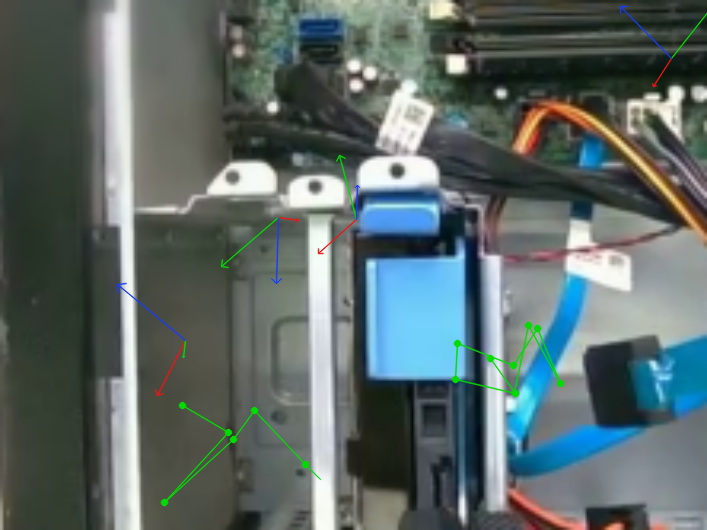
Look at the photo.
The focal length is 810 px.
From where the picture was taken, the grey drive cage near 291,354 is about thirteen inches away.
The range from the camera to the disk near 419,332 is seven inches.
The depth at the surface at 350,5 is twelve inches.
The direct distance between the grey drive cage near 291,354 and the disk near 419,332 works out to seven inches.
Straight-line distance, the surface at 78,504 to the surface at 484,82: eight inches.
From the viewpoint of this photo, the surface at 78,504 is seven inches away.
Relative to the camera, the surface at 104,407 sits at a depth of seven inches.
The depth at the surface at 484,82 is twelve inches.
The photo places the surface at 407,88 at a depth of twelve inches.
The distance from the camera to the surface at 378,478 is seven inches.
